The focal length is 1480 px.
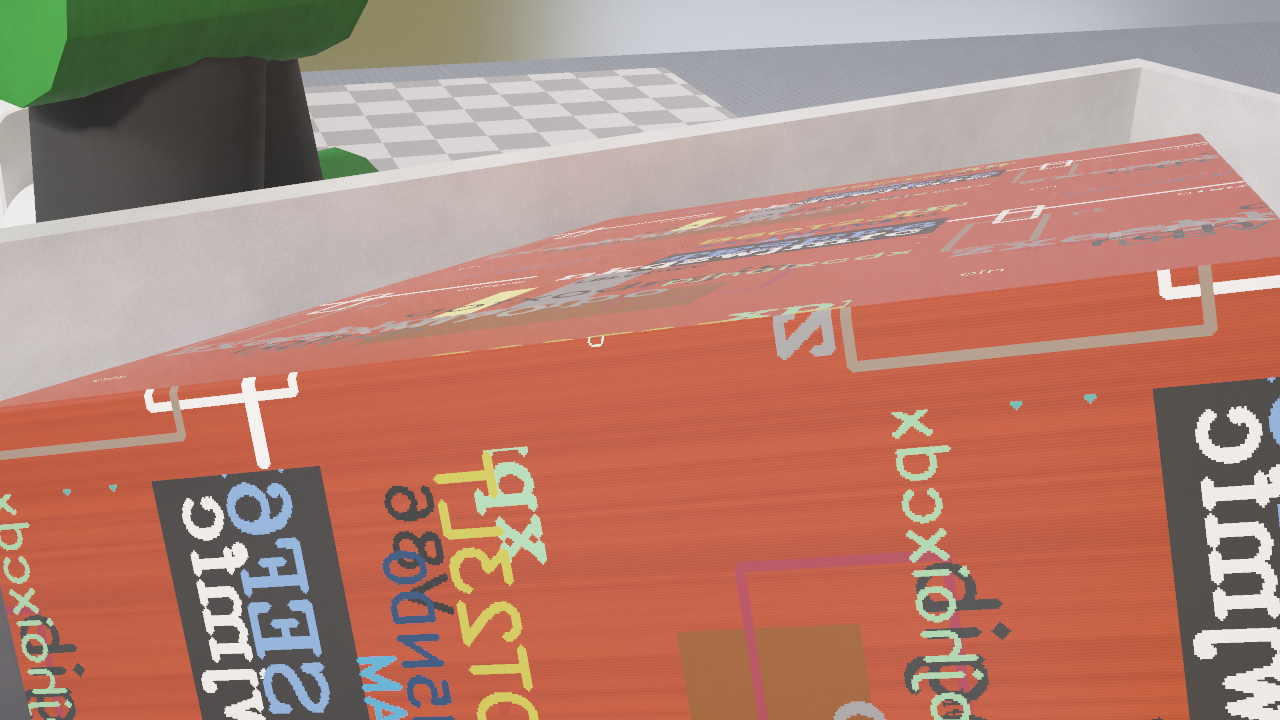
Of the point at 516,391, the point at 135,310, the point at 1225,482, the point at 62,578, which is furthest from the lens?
the point at 135,310

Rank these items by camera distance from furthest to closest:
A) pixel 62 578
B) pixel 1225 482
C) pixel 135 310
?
pixel 135 310, pixel 62 578, pixel 1225 482

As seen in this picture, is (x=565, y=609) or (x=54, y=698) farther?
(x=54, y=698)

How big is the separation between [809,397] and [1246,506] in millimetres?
53

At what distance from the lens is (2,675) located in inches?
18.13

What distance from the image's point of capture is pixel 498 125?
1.36 metres

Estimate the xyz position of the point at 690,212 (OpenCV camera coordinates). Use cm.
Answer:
(1.6, -4.7, 47.4)

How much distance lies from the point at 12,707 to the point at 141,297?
14.0cm

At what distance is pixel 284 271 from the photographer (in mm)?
463

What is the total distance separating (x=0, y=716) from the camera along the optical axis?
1.526 feet

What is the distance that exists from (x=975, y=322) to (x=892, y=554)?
3.2 cm

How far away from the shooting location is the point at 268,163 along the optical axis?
551 millimetres

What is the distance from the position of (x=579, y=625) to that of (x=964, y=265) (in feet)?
0.24

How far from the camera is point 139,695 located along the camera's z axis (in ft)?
0.76

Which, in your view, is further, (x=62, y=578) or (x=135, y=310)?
(x=135, y=310)

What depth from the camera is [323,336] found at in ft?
0.85

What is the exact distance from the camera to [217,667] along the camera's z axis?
0.23m

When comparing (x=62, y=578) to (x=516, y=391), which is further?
(x=62, y=578)

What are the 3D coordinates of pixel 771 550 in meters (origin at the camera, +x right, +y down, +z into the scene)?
(0.017, 0.025, 0.194)

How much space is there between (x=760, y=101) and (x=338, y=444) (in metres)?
4.36

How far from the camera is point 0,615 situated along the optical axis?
453 mm

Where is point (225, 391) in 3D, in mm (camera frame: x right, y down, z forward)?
(-61, 5, 216)

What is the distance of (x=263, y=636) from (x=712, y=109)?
1.24m
